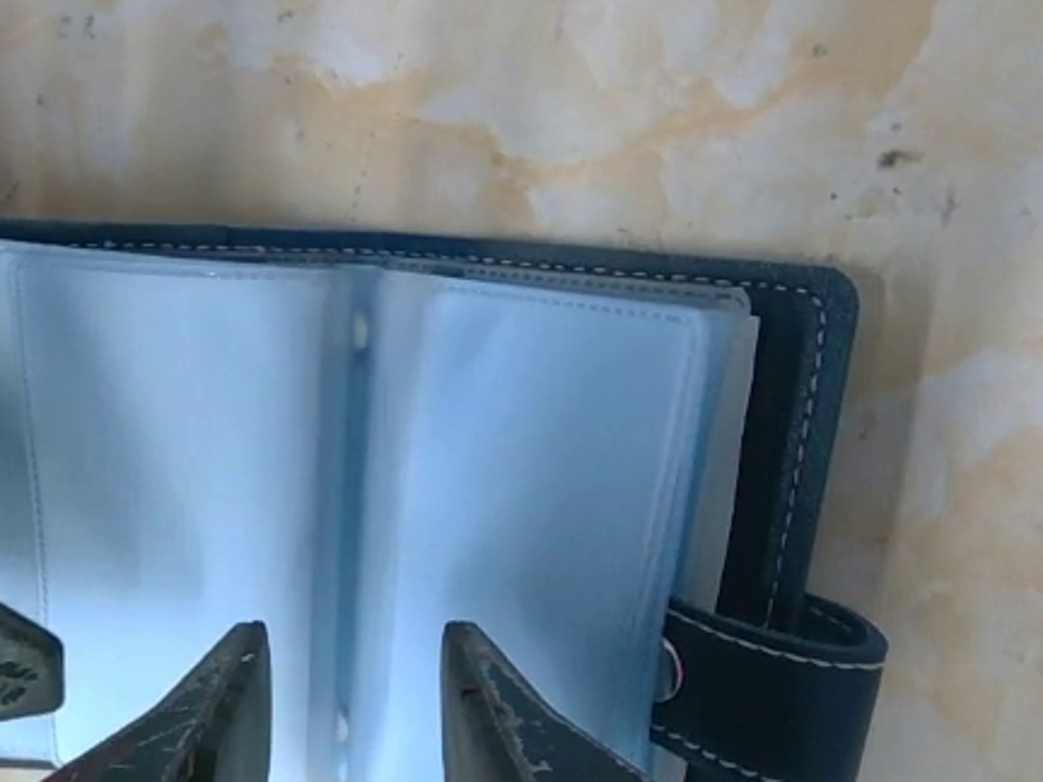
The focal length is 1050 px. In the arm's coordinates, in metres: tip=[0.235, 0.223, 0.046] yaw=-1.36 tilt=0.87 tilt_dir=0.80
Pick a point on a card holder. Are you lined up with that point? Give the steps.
Card holder: pixel (764, 710)
Going straight down, the gripper lands at: (418, 614)
Error right in the image ≈ 0.054 m
Error up in the image ≈ -0.002 m
Image right, in the arm's axes = (cos(yaw), sin(yaw)) = (cos(-1.36), sin(-1.36)) = (0.209, -0.978)
Image up, in the arm's axes = (-sin(yaw), cos(yaw)) = (0.978, 0.209)
Move = error right * image right + error up * image up = 0.054 * (0.209, -0.978) + (-0.002) * (0.978, 0.209) = (0.009, -0.053) m
Goal = tip + move = (0.235, 0.223) + (0.009, -0.053) = (0.244, 0.170) m
Length of the move = sqrt(0.009^2 + (-0.053)^2) = 0.054 m
Lined up (within 0.02 m)? 0.054 >= 0.02, so no
